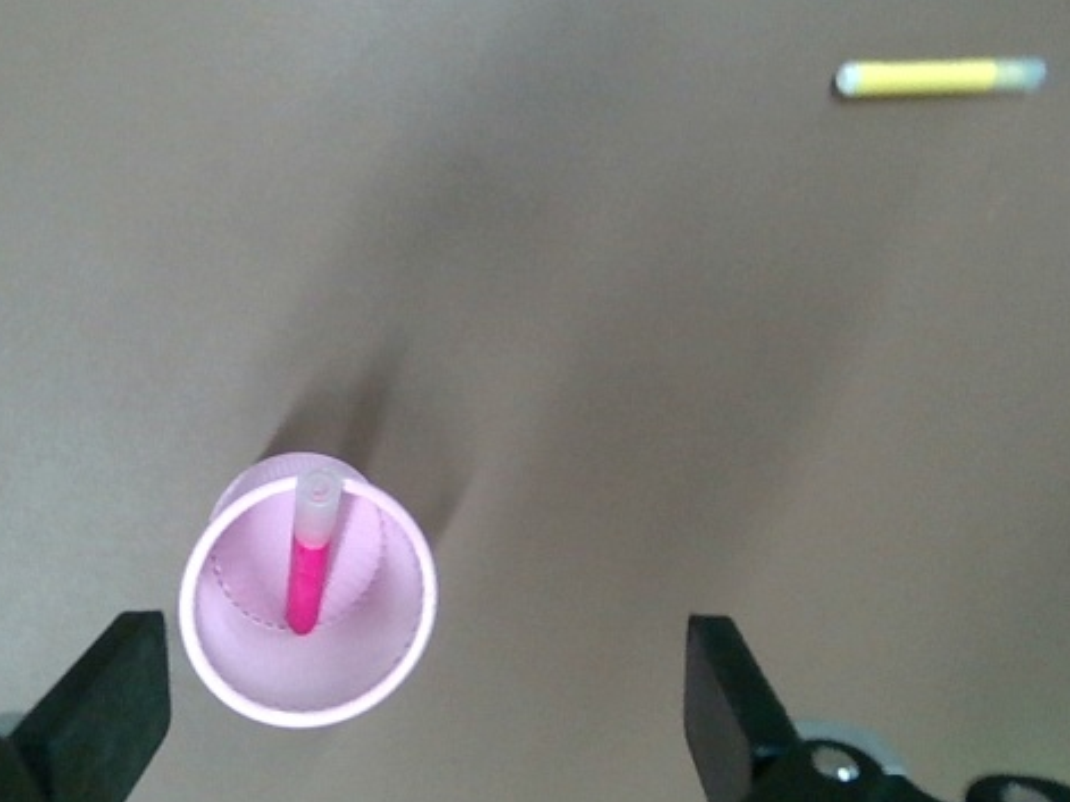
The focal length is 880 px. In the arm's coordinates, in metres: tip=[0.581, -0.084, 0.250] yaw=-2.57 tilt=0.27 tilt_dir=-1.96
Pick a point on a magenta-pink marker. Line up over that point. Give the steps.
Magenta-pink marker: pixel (307, 566)
Spot straight below the gripper: (345, 500)
Gap right in the image ~ -0.019 m
Gap up in the image ~ -0.016 m
Image right, in the arm's axes = (cos(yaw), sin(yaw)) = (cos(-2.57), sin(-2.57)) = (-0.841, -0.541)
Image up, in the arm's axes = (-sin(yaw), cos(yaw)) = (0.541, -0.841)
Move = gap right * image right + gap up * image up = -0.019 * (-0.841, -0.541) + (-0.016) * (0.541, -0.841) = (0.007, 0.024) m
Goal = tip + move = (0.581, -0.084) + (0.007, 0.024) = (0.588, -0.060) m
Distance to move = sqrt(0.007**2 + 0.024**2) = 0.025 m
Lined up to begin with (within 0.02 m)? 0.025 >= 0.02, so no
